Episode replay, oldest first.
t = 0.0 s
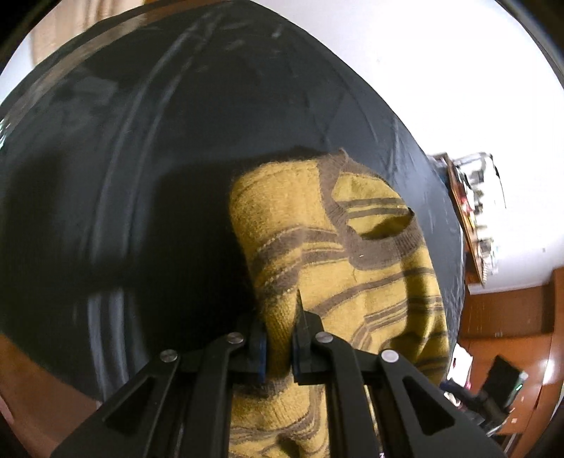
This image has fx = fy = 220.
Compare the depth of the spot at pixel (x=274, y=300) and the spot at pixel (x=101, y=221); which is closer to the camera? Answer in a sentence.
In the depth comparison of the spot at pixel (x=274, y=300) and the spot at pixel (x=101, y=221), the closer one is the spot at pixel (x=274, y=300).

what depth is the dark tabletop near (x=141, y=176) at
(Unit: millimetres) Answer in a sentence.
The dark tabletop near (x=141, y=176) appears at a camera distance of 147 mm.

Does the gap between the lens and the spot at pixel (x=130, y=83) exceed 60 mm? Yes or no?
Yes

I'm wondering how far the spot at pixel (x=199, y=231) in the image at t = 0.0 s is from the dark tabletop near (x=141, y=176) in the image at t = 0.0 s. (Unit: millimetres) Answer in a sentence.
The distance of the dark tabletop near (x=141, y=176) in the image at t = 0.0 s from the spot at pixel (x=199, y=231) in the image at t = 0.0 s is about 70 mm.

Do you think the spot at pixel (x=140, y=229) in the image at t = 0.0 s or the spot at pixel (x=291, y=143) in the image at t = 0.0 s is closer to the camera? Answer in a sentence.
Measured from the camera, the closer of the spot at pixel (x=140, y=229) in the image at t = 0.0 s and the spot at pixel (x=291, y=143) in the image at t = 0.0 s is the spot at pixel (x=140, y=229) in the image at t = 0.0 s.

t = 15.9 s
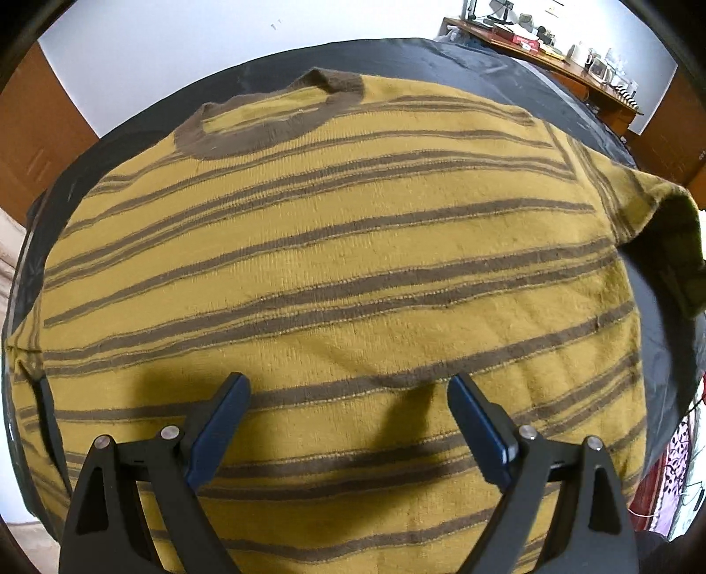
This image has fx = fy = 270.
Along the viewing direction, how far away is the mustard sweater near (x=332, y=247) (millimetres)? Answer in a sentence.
The estimated depth of the mustard sweater near (x=332, y=247) from the camera is 165 mm.

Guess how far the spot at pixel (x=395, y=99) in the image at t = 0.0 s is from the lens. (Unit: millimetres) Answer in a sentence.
As far as I can tell, the spot at pixel (x=395, y=99) in the image at t = 0.0 s is 1186 mm from the camera.

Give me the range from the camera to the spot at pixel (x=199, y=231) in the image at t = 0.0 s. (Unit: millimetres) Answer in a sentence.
The camera sees the spot at pixel (x=199, y=231) in the image at t = 0.0 s at a depth of 167 mm.

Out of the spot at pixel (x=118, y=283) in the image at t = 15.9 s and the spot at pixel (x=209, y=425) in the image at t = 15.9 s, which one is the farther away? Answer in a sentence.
Of the spot at pixel (x=118, y=283) in the image at t = 15.9 s and the spot at pixel (x=209, y=425) in the image at t = 15.9 s, the more remote from the camera is the spot at pixel (x=118, y=283) in the image at t = 15.9 s.

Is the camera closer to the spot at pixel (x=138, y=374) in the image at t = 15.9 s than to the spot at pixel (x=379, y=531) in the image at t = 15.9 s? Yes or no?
No

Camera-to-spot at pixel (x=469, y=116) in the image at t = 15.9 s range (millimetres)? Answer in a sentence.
The depth of the spot at pixel (x=469, y=116) in the image at t = 15.9 s is 203 mm.

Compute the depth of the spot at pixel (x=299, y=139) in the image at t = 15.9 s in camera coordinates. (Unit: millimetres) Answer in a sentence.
In camera coordinates, the spot at pixel (x=299, y=139) in the image at t = 15.9 s has a depth of 201 mm.

